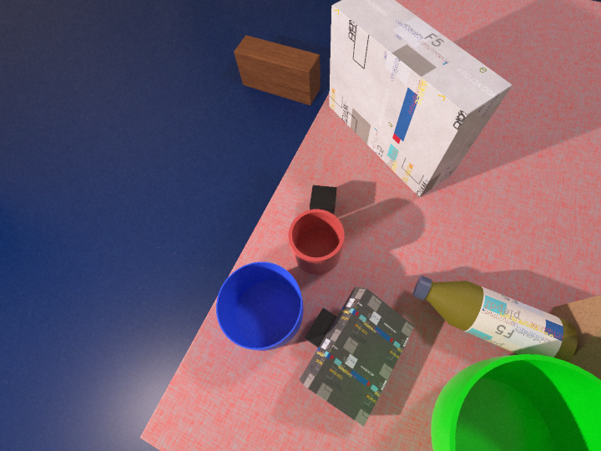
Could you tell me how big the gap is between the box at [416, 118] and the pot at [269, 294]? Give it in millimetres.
246 mm.

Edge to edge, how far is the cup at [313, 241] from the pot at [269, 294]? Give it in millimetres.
27 mm.

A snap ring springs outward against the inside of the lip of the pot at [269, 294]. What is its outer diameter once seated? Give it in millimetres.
101 mm.

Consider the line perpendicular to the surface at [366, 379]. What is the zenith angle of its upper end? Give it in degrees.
28 degrees.

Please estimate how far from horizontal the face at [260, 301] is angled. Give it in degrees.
0 degrees.

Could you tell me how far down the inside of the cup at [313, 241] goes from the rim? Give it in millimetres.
63 mm.

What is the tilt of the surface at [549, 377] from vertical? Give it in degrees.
8 degrees.

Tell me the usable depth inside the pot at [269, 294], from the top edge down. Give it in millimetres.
76 mm.

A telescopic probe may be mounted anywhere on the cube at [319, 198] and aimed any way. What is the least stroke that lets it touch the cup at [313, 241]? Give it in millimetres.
19 mm.

